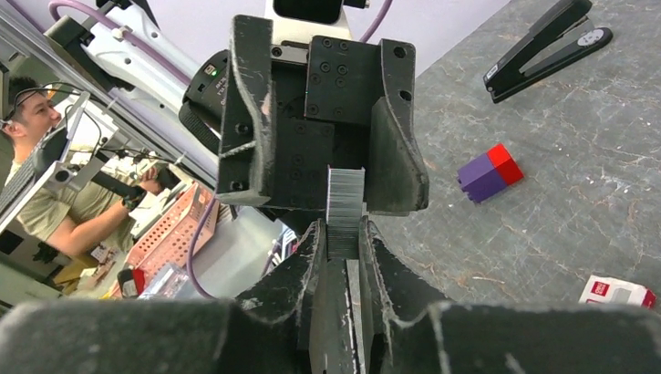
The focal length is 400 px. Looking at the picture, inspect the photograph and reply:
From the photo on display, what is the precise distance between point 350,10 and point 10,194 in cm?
78.8

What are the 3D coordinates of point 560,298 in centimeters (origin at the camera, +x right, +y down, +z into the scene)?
(18.5, 9.0, 30.8)

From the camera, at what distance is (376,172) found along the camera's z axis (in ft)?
0.667

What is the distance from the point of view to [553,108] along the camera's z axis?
44.5 centimetres

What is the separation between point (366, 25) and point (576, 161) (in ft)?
1.686

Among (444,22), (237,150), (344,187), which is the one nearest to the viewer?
(344,187)

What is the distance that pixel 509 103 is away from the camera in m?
0.508

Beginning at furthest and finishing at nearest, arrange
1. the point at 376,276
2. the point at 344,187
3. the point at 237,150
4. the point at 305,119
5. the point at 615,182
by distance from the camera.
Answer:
the point at 615,182, the point at 305,119, the point at 237,150, the point at 344,187, the point at 376,276

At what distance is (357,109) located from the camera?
227 mm

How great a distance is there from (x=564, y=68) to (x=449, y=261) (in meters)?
0.286

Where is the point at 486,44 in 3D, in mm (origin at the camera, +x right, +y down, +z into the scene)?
(263, -240, 648)

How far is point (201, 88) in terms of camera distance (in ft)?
0.962

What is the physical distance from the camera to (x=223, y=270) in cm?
79.4

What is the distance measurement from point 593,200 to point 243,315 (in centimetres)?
39.1

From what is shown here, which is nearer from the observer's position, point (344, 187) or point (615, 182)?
point (344, 187)

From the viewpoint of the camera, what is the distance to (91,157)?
82.0 cm

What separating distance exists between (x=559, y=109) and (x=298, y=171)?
0.365m

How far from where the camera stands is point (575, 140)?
393mm

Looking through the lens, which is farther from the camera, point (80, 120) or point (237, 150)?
point (80, 120)

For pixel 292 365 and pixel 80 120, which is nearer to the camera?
pixel 292 365

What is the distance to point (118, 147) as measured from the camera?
0.884 metres

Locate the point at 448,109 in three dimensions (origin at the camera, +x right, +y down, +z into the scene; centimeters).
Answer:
(18.3, -11.9, 60.1)

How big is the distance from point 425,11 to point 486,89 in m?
0.282
